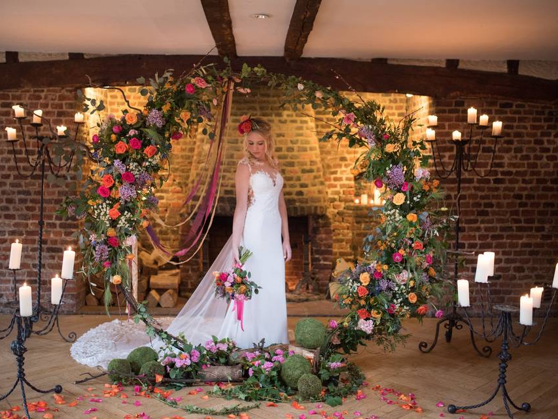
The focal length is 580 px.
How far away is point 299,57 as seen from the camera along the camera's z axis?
5786 mm

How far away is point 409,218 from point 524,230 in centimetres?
283

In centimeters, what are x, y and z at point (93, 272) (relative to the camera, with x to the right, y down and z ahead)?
(-132, 45, 407)

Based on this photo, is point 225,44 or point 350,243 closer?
point 225,44

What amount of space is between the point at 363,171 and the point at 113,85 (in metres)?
3.30

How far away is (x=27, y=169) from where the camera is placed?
608 cm

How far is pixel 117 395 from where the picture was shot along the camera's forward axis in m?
3.83

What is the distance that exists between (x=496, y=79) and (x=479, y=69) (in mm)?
200

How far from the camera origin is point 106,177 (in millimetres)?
3978

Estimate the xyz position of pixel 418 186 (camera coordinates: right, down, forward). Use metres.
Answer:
(1.02, -0.17, 4.25)

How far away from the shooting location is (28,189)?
6080 millimetres

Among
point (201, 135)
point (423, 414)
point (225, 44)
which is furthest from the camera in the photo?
point (201, 135)

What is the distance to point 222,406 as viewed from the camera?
3.68 m

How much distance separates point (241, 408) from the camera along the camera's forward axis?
3.63 m

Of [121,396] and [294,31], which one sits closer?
[121,396]

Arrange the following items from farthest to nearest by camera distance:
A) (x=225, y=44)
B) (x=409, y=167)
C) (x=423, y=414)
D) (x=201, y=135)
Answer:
1. (x=201, y=135)
2. (x=225, y=44)
3. (x=409, y=167)
4. (x=423, y=414)

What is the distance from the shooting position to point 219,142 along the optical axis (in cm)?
453

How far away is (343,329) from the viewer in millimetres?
4389

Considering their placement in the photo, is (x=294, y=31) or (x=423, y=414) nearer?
(x=423, y=414)

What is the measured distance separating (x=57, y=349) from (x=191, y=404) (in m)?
1.78

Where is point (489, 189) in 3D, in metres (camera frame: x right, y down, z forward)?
(2.30, -0.22, 6.33)

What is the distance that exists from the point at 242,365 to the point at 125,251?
117 cm

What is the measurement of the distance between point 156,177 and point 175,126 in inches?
16.1
